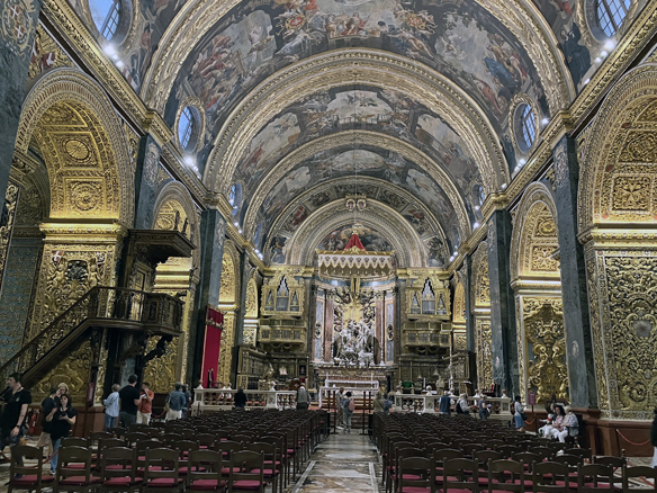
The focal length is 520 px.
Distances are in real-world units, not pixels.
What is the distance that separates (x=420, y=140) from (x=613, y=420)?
50.9 ft

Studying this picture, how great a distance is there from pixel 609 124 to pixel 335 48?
10.8 m

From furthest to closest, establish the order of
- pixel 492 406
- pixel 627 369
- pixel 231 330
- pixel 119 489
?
pixel 231 330, pixel 492 406, pixel 627 369, pixel 119 489

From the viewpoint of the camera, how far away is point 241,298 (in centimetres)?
2380

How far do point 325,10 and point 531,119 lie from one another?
24.5 ft

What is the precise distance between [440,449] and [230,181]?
16411mm

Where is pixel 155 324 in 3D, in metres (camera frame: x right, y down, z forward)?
(-3.89, 1.76, 11.73)

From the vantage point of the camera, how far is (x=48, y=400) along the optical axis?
7544 millimetres

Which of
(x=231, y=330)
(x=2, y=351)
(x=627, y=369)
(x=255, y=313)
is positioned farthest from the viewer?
(x=255, y=313)

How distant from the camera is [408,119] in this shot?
22.7m

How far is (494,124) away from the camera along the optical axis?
18493mm

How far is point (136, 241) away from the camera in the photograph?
1276 centimetres

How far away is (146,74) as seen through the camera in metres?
13.7

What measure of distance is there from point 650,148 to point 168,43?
12.1m

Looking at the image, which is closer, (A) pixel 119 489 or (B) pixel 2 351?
(A) pixel 119 489

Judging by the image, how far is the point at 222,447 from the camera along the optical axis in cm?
572

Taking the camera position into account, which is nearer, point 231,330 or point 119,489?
point 119,489

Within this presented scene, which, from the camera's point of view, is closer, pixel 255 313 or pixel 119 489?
pixel 119 489

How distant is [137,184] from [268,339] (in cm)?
1656

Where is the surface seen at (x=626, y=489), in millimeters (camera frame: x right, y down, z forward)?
(2749, 2239, 4775)

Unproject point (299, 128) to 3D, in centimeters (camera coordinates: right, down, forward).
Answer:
(-129, -529, 2339)

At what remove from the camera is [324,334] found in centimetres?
3092

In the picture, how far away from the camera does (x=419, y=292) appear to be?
28842mm
